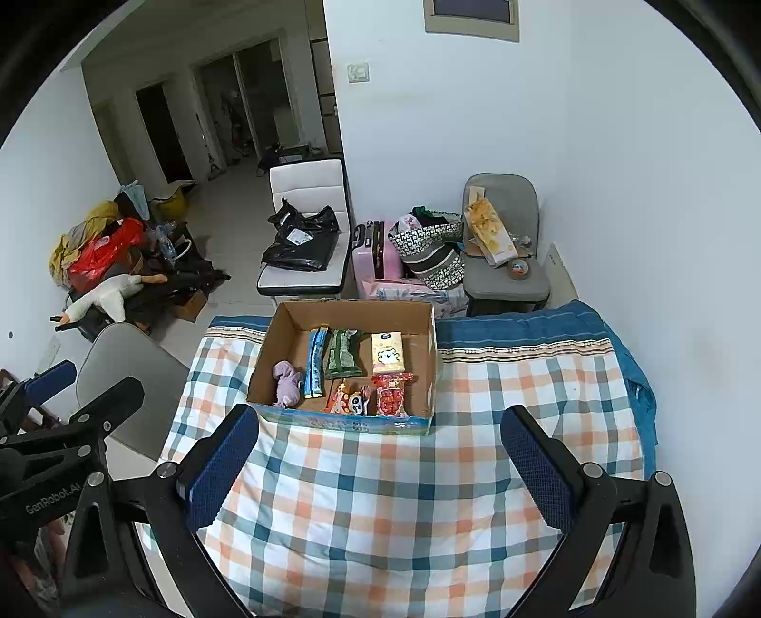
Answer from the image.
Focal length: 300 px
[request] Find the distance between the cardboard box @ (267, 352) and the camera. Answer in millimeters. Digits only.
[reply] 587
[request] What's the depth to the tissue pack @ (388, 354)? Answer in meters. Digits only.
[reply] 0.60
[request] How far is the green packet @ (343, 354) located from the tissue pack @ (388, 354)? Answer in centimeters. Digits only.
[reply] 10
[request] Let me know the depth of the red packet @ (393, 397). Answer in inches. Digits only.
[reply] 22
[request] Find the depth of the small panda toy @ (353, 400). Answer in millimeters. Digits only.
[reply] 539
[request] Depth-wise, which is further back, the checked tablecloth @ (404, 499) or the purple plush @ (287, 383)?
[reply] purple plush
